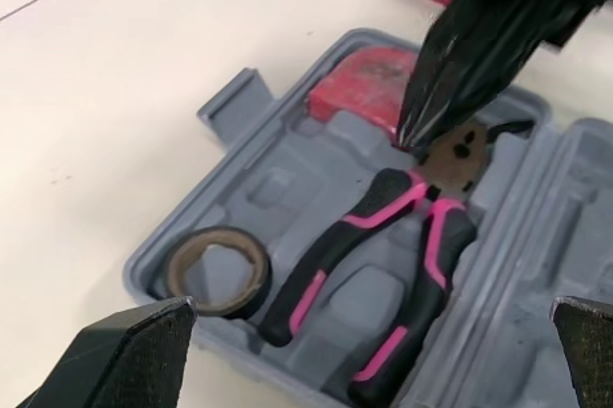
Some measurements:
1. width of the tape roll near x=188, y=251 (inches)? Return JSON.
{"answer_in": 1.7}
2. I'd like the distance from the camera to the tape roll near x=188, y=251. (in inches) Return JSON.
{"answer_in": 8.5}
